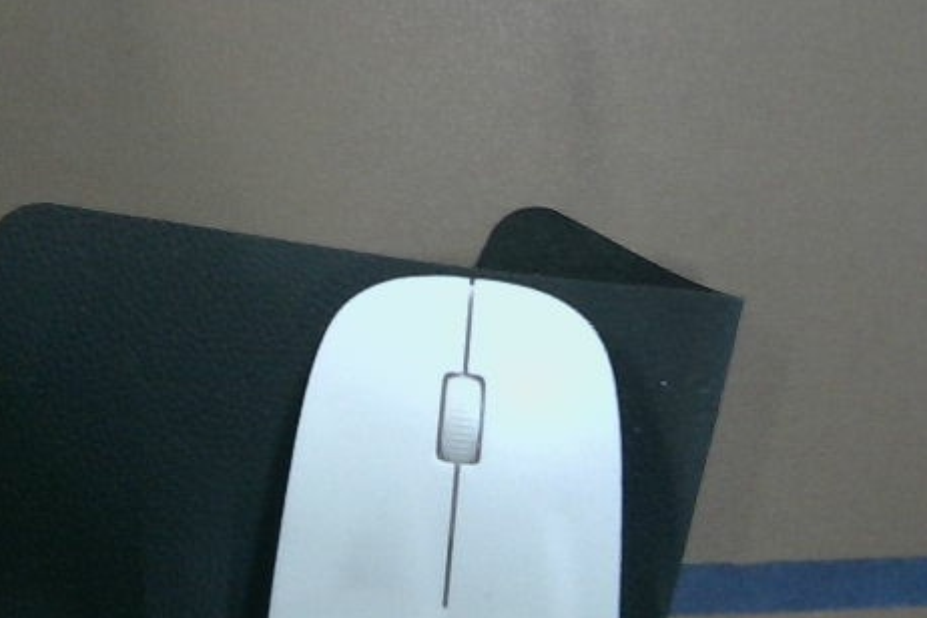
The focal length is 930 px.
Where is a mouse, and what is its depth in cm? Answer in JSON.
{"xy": [450, 528], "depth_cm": 15.6}
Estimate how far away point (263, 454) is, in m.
0.172
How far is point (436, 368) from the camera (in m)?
0.165
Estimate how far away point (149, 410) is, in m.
0.172
